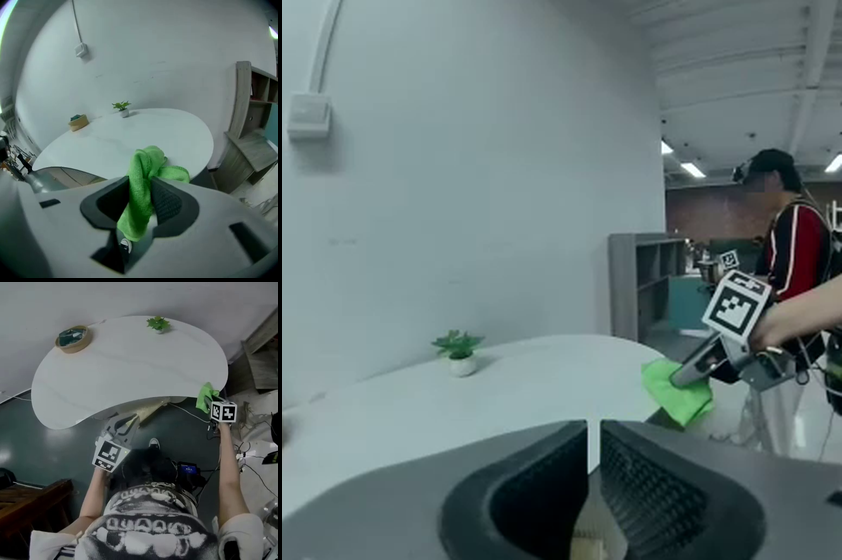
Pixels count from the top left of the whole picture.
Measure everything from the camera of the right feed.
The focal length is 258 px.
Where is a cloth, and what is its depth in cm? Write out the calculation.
Location: (676, 395)
Endpoints: (651, 361), (702, 413)
Apparent size = sqrt((702 - 651)^2 + (413 - 361)^2) = 73 px
True size ≈ 11.9 cm
Depth = focal length * true size / apparent size = 258 * 11.9 / 73 = 42.1 cm
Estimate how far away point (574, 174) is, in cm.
102.5
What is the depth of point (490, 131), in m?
0.694
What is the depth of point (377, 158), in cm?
46.1
